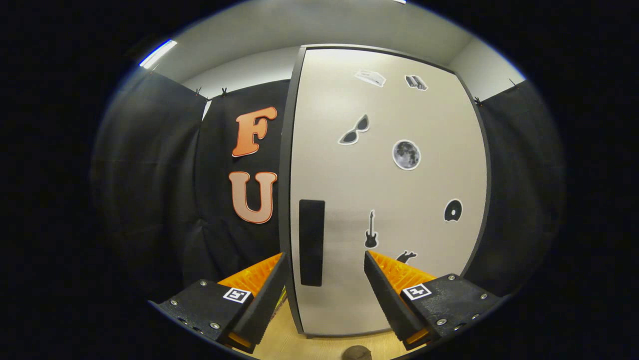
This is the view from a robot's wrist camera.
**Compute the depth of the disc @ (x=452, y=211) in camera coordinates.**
Relative to the camera, the disc @ (x=452, y=211) sits at a depth of 20.3 cm.

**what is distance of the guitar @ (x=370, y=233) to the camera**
The guitar @ (x=370, y=233) lies at roughly 21.5 cm from the camera.

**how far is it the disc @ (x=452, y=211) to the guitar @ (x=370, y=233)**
Going straight from the disc @ (x=452, y=211) to the guitar @ (x=370, y=233) covers 14.6 cm.

